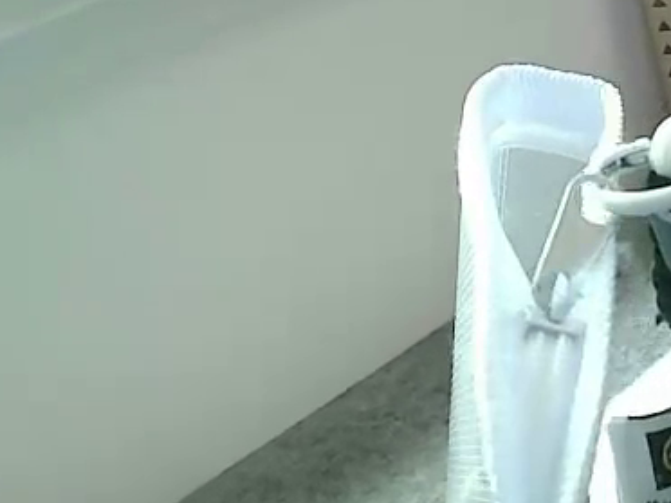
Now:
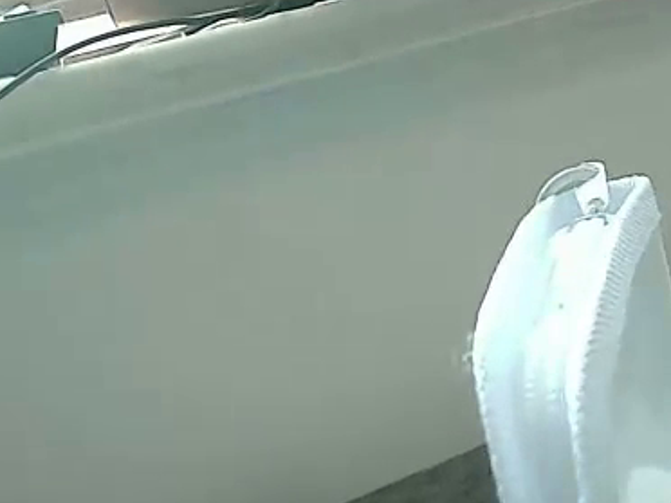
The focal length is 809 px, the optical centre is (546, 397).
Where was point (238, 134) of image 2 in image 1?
out of view
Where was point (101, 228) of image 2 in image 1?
out of view
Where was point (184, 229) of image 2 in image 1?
out of view
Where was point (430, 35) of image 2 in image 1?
[33, 16]
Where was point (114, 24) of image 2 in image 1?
out of view
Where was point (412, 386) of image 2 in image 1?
[125, 420]
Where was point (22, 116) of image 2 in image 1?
out of view
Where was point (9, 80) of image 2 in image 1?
out of view
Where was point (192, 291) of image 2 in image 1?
out of view
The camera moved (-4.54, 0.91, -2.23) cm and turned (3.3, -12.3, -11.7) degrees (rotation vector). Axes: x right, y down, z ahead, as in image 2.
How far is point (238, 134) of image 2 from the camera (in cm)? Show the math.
Same point in image 1: out of view, so can't triangulate
Estimated depth: about 40.0 cm
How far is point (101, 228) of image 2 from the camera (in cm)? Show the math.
Same point in image 1: out of view, so can't triangulate
Estimated depth: about 39.4 cm
